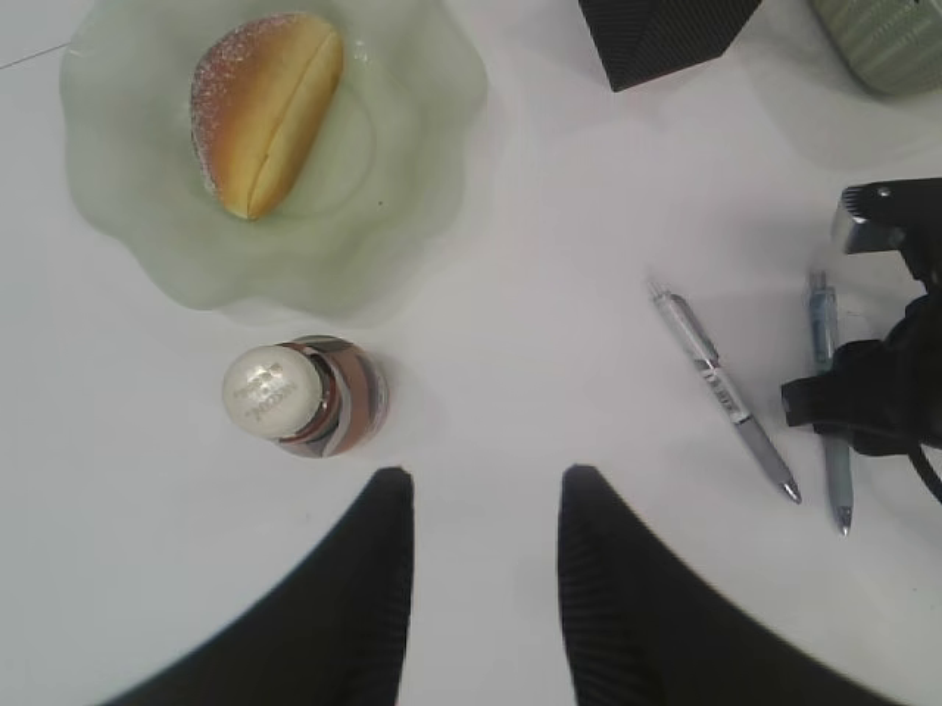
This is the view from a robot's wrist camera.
Shove the blue-barrelled pen located at <822, 302> away from the bottle located at <312, 393>: does it go left or right in this picture? Format: JSON -> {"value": "right"}
Reading the image from left to right, which do you come to first, the blue-barrelled pen located at <822, 302> or the bottle located at <312, 393>? Format: JSON -> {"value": "the bottle"}
Assuming identical actual sizes, which would cover more pixels: the bottle located at <312, 393> or the blue-barrelled pen located at <822, 302>? Format: JSON -> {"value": "the bottle"}
